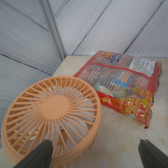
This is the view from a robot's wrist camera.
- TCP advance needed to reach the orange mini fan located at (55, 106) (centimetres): 5
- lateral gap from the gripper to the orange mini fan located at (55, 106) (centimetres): left: 5
